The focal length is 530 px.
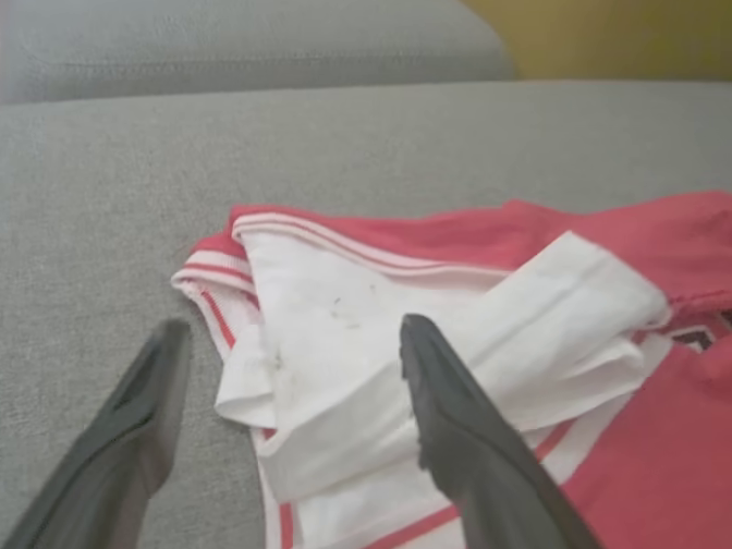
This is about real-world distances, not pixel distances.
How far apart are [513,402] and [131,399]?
0.12 m

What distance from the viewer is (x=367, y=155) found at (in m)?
0.31

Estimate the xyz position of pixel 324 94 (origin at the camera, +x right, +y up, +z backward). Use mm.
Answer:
(-30, 127, -375)

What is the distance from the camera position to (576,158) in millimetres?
344

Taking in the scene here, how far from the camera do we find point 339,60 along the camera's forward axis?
543 mm

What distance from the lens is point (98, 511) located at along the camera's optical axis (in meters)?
0.06

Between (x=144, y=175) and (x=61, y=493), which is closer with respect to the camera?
(x=61, y=493)

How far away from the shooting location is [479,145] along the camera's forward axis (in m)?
0.34

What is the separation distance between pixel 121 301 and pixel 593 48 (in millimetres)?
624

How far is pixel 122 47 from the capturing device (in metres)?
0.46

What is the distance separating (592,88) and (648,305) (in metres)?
0.34

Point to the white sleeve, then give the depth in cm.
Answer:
(360, 383), 15.6 cm

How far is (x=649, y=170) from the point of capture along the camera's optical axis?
0.35 metres

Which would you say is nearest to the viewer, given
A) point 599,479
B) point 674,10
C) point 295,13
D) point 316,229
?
point 599,479

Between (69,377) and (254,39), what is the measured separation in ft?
1.43

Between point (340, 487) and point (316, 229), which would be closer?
point (340, 487)

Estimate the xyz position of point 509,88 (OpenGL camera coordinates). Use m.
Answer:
(0.109, 0.144, -0.432)

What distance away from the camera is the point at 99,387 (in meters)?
0.17
